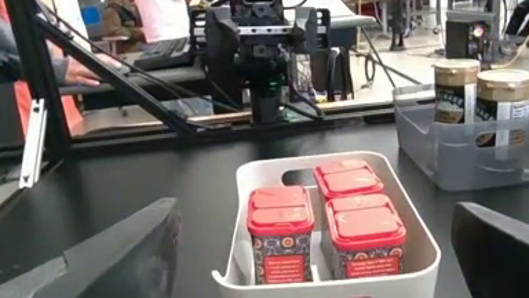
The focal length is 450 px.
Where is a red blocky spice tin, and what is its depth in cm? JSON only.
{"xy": [280, 209], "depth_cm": 33.9}
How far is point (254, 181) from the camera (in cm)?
43.2
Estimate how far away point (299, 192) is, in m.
0.357
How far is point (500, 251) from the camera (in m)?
0.089
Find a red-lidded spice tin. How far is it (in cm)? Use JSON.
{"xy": [347, 178], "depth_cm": 34.5}
